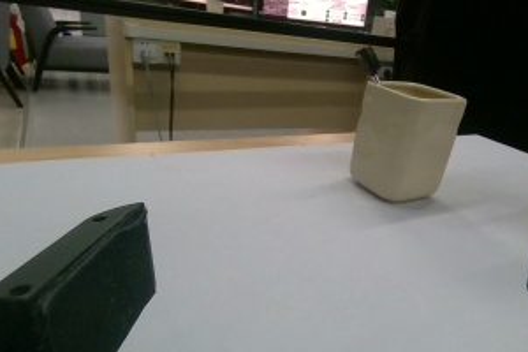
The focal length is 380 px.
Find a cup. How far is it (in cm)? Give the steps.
Position in the image: (405, 139)
Edges: (357, 128), (447, 155)
Size in pixels = √((447 − 357)² + (155 − 128)²) = 94 px
True size ≈ 9.4 cm
Distance = focal length × true size / size in pixels = 380 × 9.4 / 94 = 38.0 cm
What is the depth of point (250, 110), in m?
1.741
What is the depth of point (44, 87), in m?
3.211
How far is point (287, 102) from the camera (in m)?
1.808
